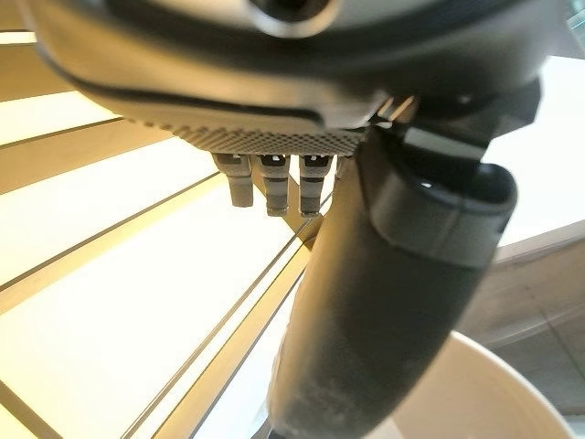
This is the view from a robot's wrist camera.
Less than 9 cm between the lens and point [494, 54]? yes
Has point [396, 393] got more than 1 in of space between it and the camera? yes
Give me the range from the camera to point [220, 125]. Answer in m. 0.064
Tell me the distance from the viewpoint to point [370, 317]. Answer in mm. 63
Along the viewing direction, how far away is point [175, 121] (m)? 0.062
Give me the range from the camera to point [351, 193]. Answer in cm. 6.0
